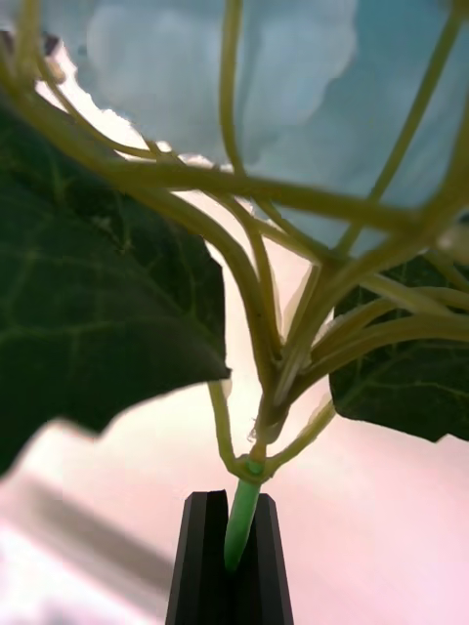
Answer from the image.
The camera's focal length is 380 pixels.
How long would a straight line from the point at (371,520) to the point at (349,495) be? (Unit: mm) 24
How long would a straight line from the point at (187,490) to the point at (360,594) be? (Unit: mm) 148
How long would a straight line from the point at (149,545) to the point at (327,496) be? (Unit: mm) 140
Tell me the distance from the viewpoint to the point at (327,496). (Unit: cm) 28.7
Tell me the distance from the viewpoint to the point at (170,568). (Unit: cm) 28.6
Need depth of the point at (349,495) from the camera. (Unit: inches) 11.3
